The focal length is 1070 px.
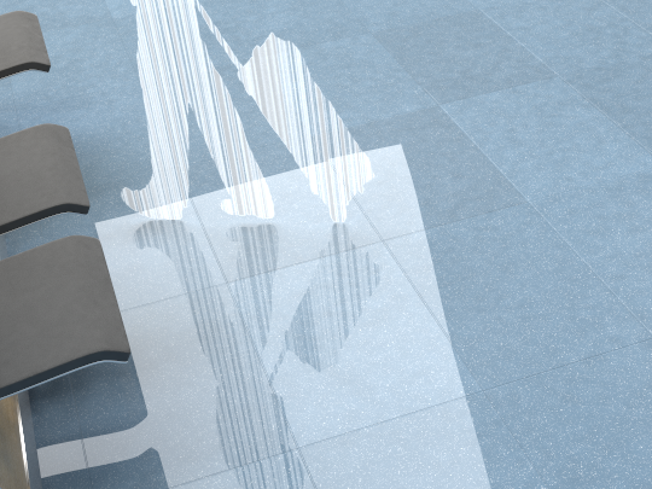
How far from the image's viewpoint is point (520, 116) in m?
3.83

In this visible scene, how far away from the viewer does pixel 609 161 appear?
3.52 metres

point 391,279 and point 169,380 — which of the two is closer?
point 169,380

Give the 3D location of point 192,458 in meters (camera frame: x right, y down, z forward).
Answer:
(-0.32, 0.52, 2.60)

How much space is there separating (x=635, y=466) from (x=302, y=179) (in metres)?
1.61

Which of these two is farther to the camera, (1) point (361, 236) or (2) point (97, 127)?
(2) point (97, 127)

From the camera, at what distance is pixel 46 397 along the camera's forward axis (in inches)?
112

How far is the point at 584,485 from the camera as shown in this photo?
7.84ft

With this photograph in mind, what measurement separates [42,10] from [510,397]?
11.1 ft

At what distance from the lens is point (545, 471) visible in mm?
2440

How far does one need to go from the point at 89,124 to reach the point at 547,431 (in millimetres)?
2295

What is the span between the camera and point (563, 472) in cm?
243

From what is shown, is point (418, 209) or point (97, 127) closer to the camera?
point (418, 209)

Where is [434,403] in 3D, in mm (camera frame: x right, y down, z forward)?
(271, 400, 2664)

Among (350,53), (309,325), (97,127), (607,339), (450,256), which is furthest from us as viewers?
(350,53)

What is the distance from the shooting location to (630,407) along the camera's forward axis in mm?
2580

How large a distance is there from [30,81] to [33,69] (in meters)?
0.88

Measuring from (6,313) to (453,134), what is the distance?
1.82 metres

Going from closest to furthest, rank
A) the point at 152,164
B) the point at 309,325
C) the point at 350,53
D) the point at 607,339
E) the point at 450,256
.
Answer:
the point at 607,339, the point at 309,325, the point at 450,256, the point at 152,164, the point at 350,53

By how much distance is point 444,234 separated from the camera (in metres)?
3.27

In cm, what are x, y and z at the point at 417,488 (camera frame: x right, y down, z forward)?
(21, 56, 244)

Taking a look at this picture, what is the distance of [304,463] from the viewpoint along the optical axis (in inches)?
100

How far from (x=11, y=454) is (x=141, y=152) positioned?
62.8 inches
